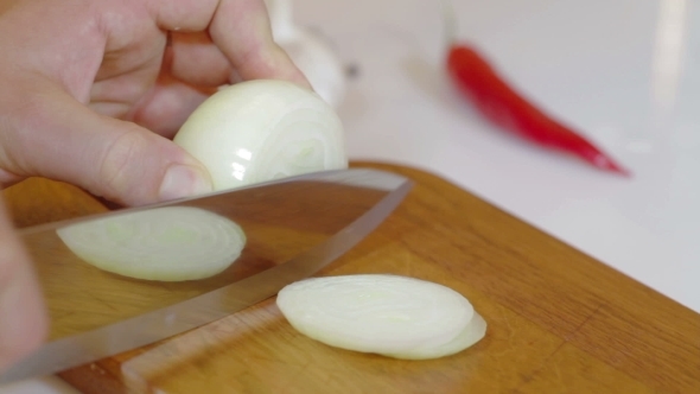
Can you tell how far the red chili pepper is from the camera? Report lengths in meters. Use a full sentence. The z-distance from the camera to the red chili pepper is 0.447m.
